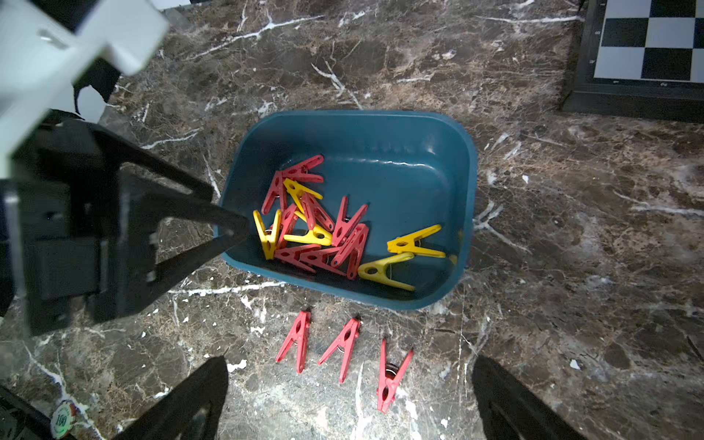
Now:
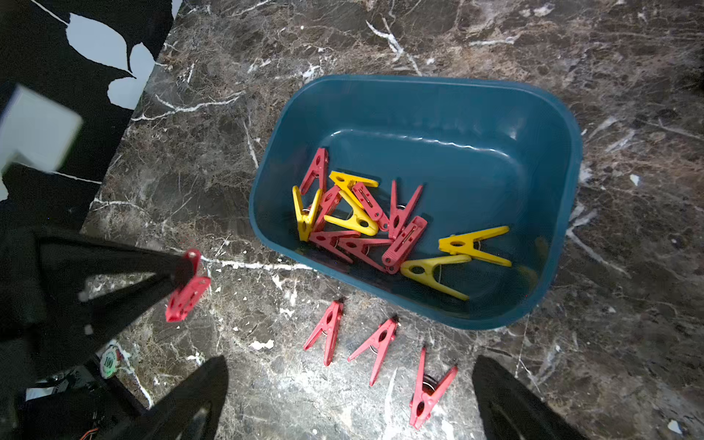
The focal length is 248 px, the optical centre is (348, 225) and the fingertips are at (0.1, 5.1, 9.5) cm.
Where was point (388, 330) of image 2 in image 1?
[352, 328]
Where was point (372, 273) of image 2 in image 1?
[335, 278]
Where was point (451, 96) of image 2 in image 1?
[383, 125]
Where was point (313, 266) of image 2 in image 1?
[282, 279]
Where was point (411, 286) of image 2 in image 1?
[369, 285]
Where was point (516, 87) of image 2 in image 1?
[430, 116]
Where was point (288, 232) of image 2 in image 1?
[254, 253]
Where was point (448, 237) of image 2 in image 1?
[395, 239]
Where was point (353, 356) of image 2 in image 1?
[323, 359]
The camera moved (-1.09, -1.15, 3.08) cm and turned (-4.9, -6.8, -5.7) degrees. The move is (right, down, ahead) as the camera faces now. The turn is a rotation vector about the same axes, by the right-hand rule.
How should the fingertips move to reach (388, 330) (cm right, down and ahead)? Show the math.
Match in image 1: (352, 328)
Lens distortion: small
Corrected for the turn = (352, 328) rotated by (4.9, 6.8, 5.7) degrees = (372, 306)
Disparity in y = 306 − 330 = -24 px
Pixels from centre = 306 − 225 = 81 px
Depth = (focal length × move down − pixels from centre × move ahead) ÷ disparity = (248 × (-1.15) − 81 × 3.08) ÷ (-24) = (-285.2 − 249.48) ÷ (-24) = -534.68 ÷ (-24) = 22.3 cm
Right of the camera ≈ 3.6 cm
Down from the camera ≈ 8.7 cm
From the fingertips = (right, down, depth) − fingertips = (3.6, 8.7, 22.3) − (0.1, 5.1, 9.5) = (3.5, 3.6, 12.8) cm
Is that point where the fingertips would close? no
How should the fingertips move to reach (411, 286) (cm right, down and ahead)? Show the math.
Match in image 1: (369, 285)
Lens distortion: small
Corrected for the turn = (369, 285) rotated by (4.9, 6.8, 5.7) degrees = (393, 267)
Disparity in y = 267 − 286 = -19 px
Pixels from centre = 267 − 225 = 42 px
Depth = (focal length × move down − pixels from centre × move ahead) ÷ disparity = (248 × (-1.15) − 42 × 3.08) ÷ (-19) = (-285.2 − 129.36) ÷ (-19) = -414.56 ÷ (-19) = 21.8 cm
Right of the camera ≈ 5.6 cm
Down from the camera ≈ 4.9 cm
From the fingertips = (right, down, depth) − fingertips = (5.6, 4.9, 21.8) − (0.1, 5.1, 9.5) = (5.5, -0.2, 12.3) cm
Is that point where the fingertips would close? no
